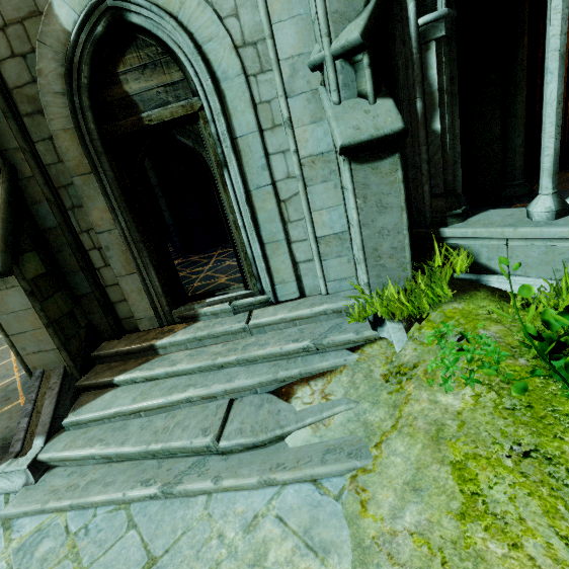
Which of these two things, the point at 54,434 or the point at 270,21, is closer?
the point at 270,21

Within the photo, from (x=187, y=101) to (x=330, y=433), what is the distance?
4073mm

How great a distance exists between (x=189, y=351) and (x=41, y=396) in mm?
2000

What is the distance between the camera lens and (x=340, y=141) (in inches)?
126

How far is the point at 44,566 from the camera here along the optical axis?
8.98 ft

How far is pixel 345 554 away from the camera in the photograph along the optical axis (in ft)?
7.70

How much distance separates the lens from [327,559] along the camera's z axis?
2.34 m

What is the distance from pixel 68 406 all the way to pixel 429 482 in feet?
14.1

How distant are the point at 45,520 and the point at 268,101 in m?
5.06

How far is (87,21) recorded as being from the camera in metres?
3.50

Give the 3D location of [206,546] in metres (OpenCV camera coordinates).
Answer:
(-0.64, 2.11, 2.60)

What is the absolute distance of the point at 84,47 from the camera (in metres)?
3.63

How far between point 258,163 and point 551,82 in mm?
2956

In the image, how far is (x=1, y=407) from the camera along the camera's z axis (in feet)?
15.6

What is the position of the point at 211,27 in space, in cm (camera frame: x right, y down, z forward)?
(-82, -283, 354)

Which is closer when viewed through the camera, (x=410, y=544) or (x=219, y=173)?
(x=410, y=544)

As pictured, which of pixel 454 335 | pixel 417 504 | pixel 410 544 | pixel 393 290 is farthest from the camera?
pixel 393 290

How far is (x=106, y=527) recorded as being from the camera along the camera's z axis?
294cm

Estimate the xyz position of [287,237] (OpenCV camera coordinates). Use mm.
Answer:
(27, -647, 4434)

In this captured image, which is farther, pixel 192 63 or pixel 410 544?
pixel 192 63

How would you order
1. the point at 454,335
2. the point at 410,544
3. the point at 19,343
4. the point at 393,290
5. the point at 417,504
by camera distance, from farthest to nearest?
the point at 19,343 → the point at 393,290 → the point at 454,335 → the point at 417,504 → the point at 410,544

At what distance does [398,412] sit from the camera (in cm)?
305

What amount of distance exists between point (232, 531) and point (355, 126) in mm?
3828
